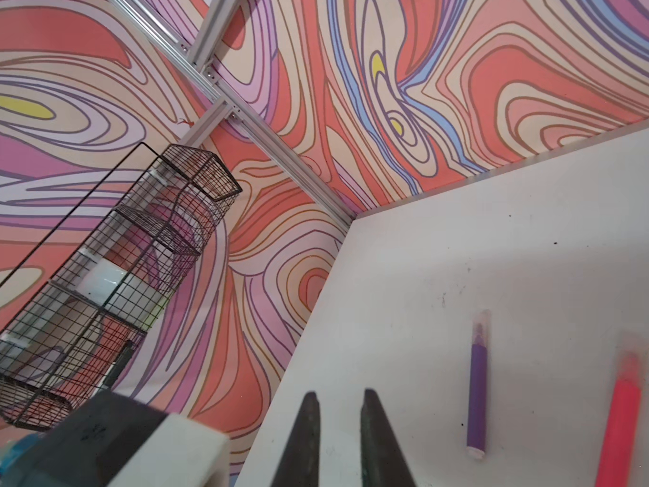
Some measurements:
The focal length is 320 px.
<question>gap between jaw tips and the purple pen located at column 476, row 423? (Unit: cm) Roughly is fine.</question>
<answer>27</answer>
